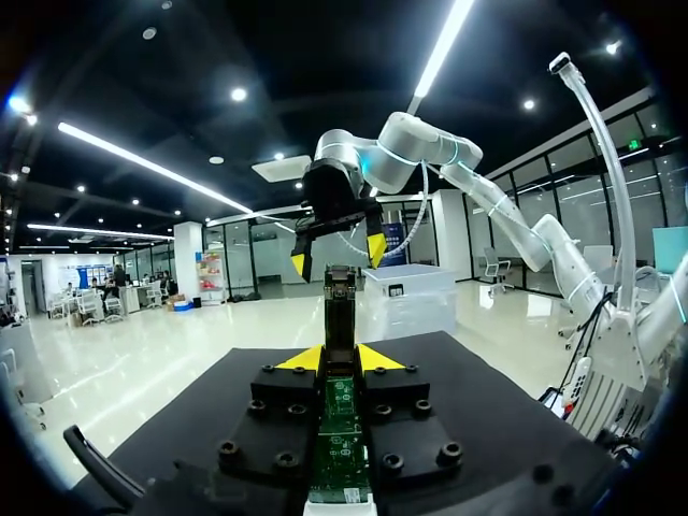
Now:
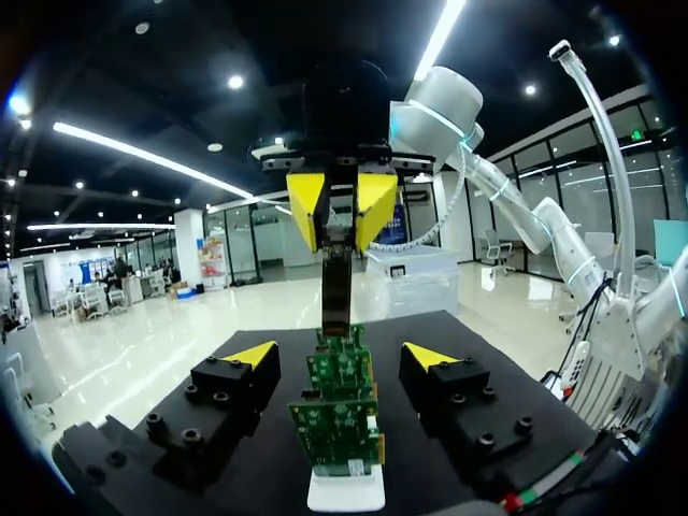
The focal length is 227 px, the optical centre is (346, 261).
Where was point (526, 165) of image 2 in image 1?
[524, 181]
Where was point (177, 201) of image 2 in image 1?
[178, 213]
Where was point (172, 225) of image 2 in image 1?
[171, 236]
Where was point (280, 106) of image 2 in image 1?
[282, 122]
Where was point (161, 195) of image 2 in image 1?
[162, 205]
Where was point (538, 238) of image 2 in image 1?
[537, 255]
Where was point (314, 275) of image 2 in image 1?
[312, 293]
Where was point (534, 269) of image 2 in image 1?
[533, 286]
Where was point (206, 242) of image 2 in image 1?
[205, 256]
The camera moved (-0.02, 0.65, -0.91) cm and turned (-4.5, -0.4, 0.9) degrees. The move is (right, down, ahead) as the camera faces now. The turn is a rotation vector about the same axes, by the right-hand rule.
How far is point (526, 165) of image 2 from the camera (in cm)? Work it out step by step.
Match in image 1: (524, 181)
Lens distortion: too large to triangulate
Depth ≈ 310.5 cm
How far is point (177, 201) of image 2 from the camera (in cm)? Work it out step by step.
Match in image 1: (178, 213)
Lens distortion: too large to triangulate
Depth ≈ 436.7 cm
